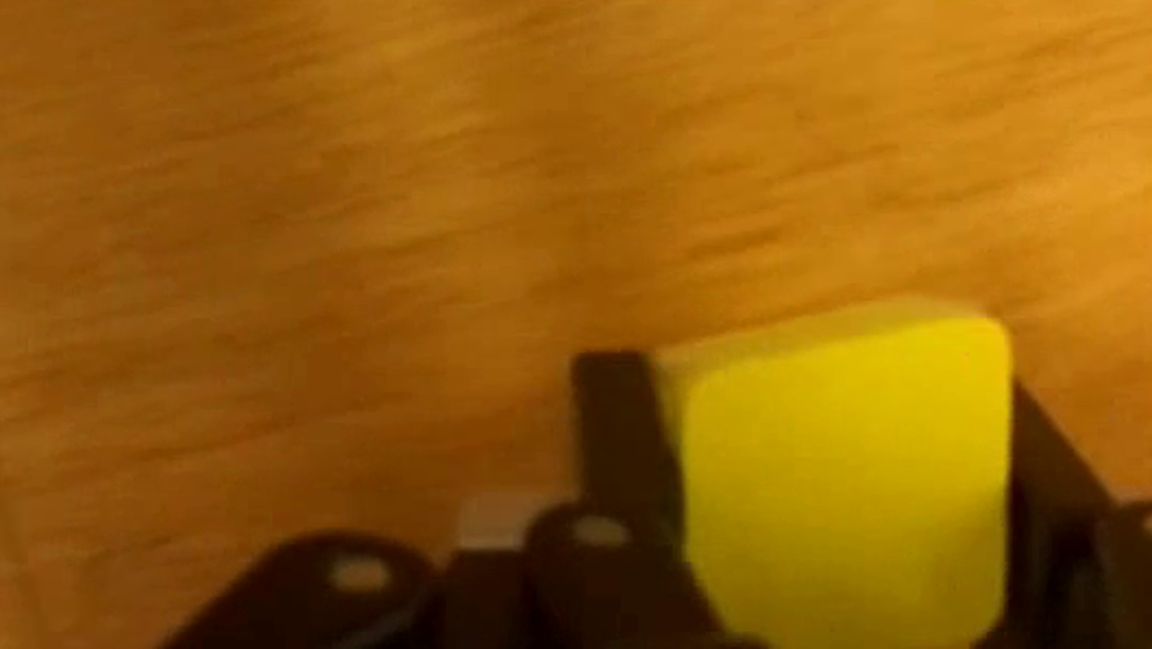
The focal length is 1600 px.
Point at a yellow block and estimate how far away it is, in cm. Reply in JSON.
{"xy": [839, 408], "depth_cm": 14.2}
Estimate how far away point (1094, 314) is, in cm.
16.4
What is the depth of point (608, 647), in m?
0.106
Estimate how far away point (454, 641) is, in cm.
12.0
